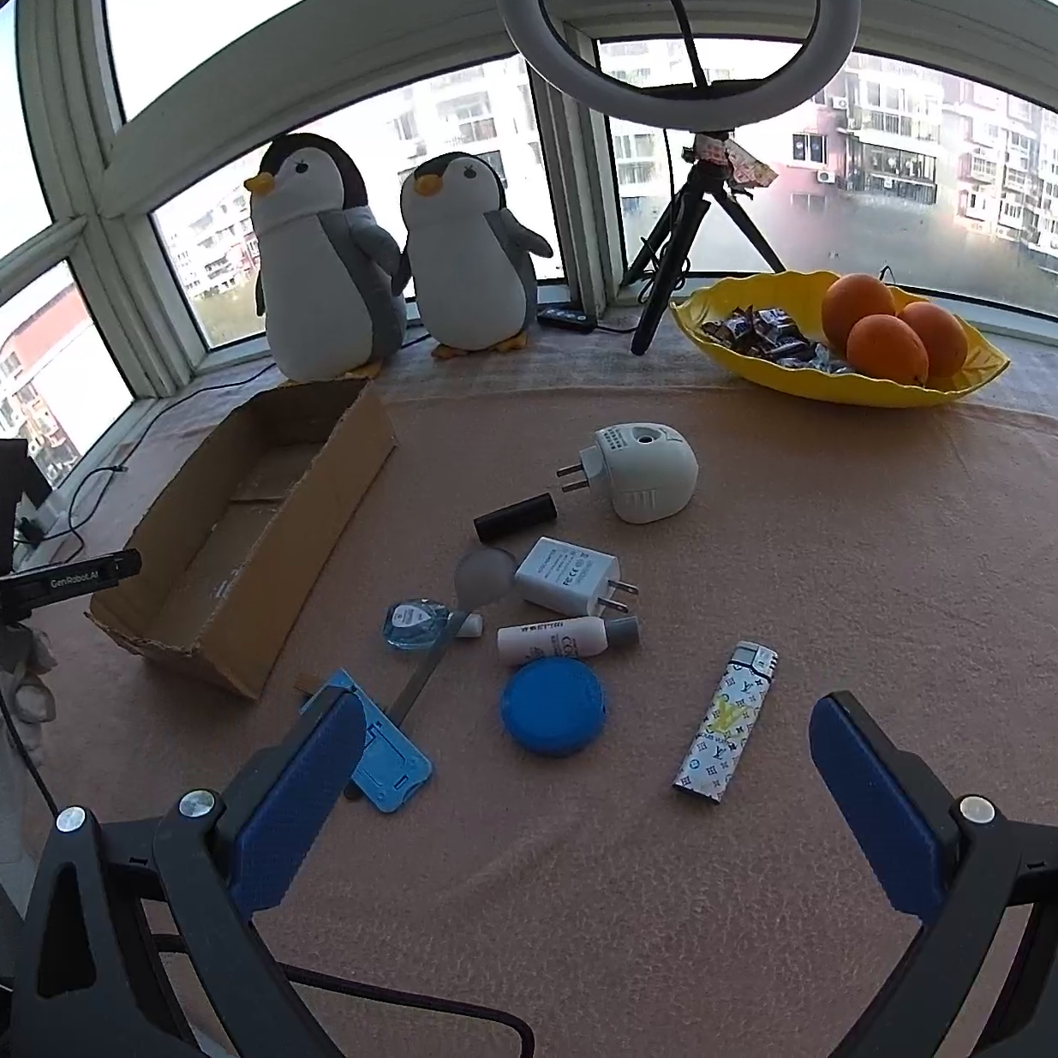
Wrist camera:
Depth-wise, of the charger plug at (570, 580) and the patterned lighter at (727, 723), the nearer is the patterned lighter.
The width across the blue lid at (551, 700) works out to 5.0cm.
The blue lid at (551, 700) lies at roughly 24.2cm from the camera.
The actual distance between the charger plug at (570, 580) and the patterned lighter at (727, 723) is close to 10.9cm.
